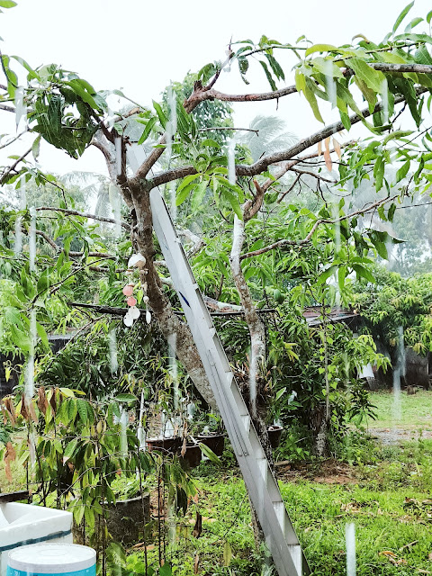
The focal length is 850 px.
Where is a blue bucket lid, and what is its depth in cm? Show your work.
Location: (51, 558)
Endpoints: (7, 559), (95, 557)
Span in the image = sqrt((95 - 7)^2 + (559 - 557)^2) = 88 px
Actual span ≈ 33.7 cm
Depth = focal length * actual span / span in the image = 850 * 33.7 / 88 = 325.5 cm
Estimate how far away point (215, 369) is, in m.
4.720
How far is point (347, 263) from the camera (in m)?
4.589
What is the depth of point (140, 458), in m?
4.455
